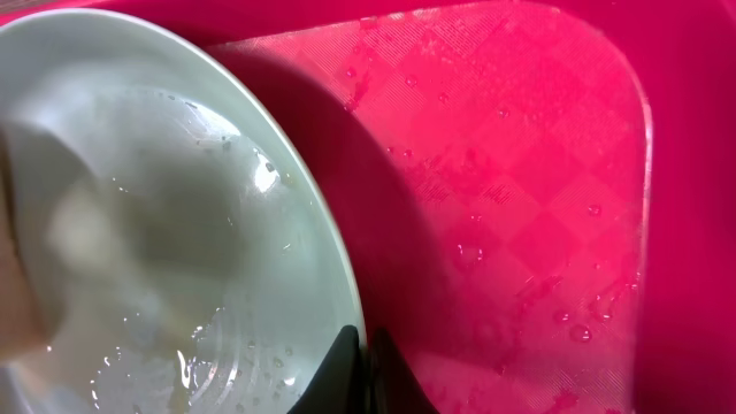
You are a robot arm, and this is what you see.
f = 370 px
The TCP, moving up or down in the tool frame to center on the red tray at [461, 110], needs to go 54 millimeters up.
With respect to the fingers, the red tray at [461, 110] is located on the right.
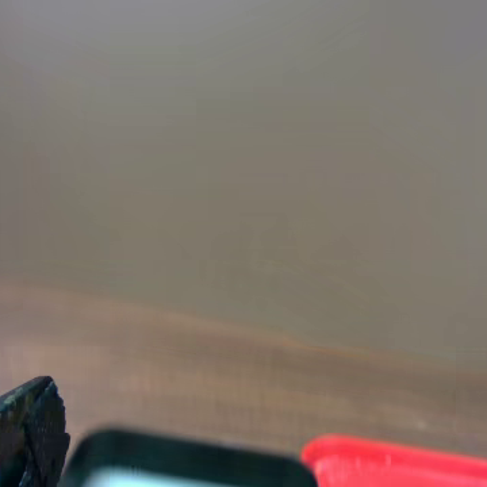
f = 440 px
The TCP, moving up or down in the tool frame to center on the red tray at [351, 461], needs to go 306 millimeters down.
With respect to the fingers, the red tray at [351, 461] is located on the right.
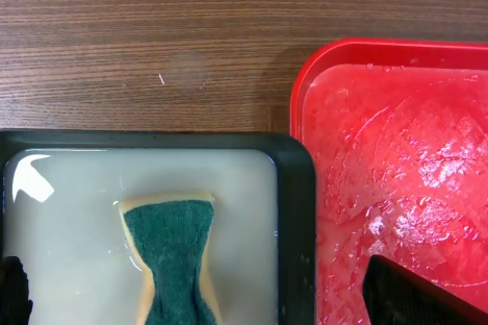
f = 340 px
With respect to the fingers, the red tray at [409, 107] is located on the right.
